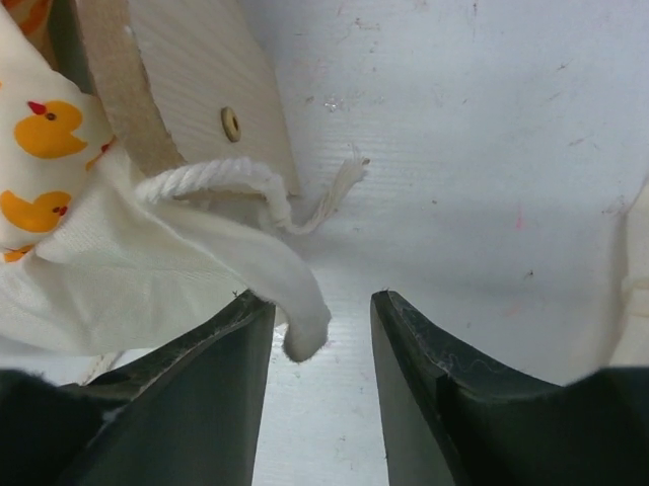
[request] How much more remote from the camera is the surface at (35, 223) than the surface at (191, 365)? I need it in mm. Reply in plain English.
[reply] Compared with the surface at (191, 365), the surface at (35, 223) is farther from the lens by 36 mm.
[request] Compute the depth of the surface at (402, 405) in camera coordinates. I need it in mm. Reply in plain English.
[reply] The range from the camera to the surface at (402, 405) is 101 mm.
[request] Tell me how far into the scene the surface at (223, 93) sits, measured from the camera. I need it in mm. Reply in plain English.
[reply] The z-distance from the camera to the surface at (223, 93) is 149 mm.
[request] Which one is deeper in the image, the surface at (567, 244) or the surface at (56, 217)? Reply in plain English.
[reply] Of the pair the surface at (56, 217) and the surface at (567, 244), the one farther out is the surface at (567, 244).
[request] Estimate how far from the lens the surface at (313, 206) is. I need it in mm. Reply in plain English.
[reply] The distance from the camera to the surface at (313, 206) is 246 mm.
